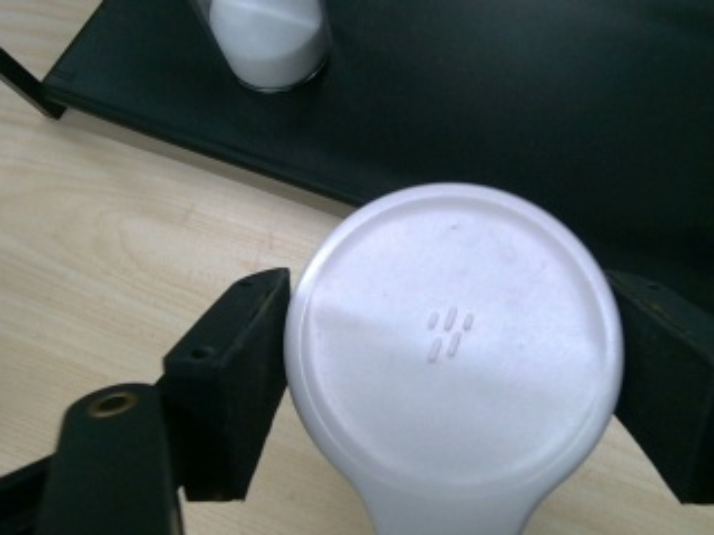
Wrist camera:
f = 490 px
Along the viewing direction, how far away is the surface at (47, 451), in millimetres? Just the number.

218

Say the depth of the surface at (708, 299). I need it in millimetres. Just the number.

190

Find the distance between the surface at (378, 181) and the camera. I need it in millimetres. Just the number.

229

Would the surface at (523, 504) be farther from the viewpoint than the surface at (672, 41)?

no

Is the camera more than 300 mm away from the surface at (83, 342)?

no

